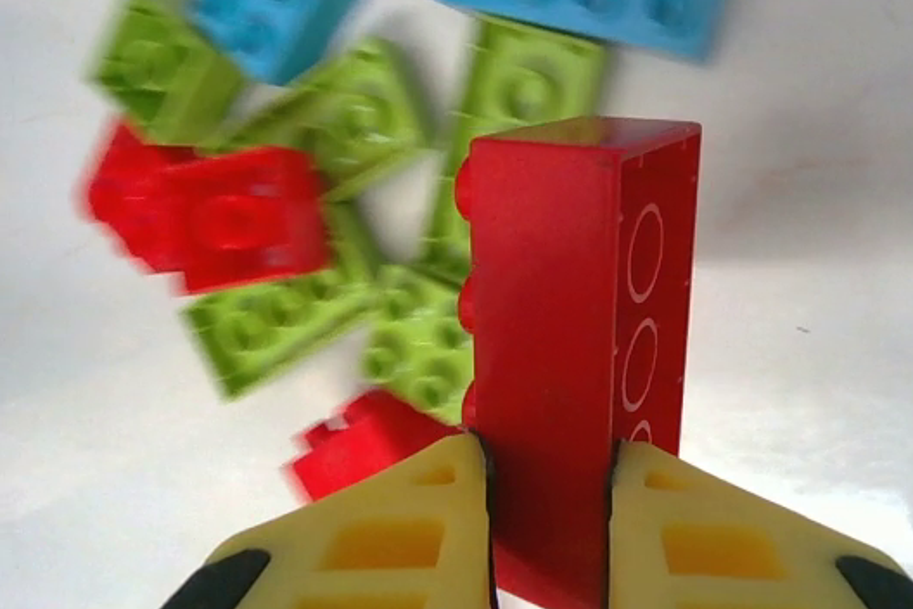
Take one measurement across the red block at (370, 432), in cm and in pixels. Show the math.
True size ~ 3.6 cm
Opposite edges: (290, 473), (415, 410)
Size in the image = sqrt((415 - 290)**2 + (473 - 410)**2) = 140 px
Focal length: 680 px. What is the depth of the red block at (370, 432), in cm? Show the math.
Distance from the camera = focal length * true size / size in the image = 680 * 3.6 / 140 = 17.5 cm
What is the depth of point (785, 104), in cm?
15.1
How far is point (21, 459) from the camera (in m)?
0.25
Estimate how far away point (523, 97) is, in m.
0.16
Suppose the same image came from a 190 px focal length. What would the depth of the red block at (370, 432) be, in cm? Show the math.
Distance from the camera = focal length * true size / size in the image = 190 * 3.6 / 140 = 4.9 cm
